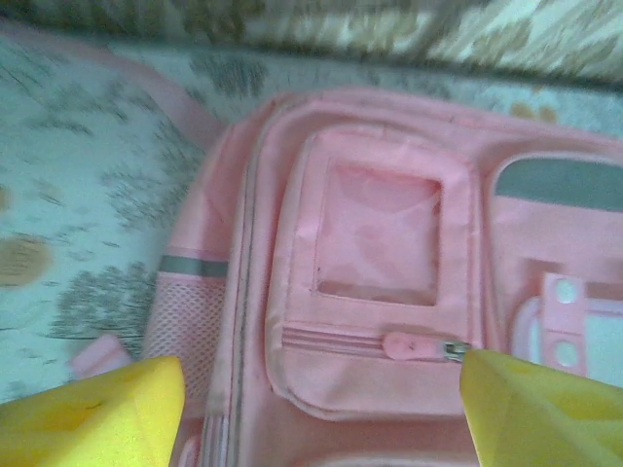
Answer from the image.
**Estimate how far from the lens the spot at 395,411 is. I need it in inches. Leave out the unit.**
7.5

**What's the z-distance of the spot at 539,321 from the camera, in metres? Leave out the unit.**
0.202

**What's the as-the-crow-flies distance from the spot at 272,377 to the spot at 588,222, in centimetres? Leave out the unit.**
20.9

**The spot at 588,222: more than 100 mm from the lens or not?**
Yes

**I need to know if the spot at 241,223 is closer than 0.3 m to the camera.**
Yes

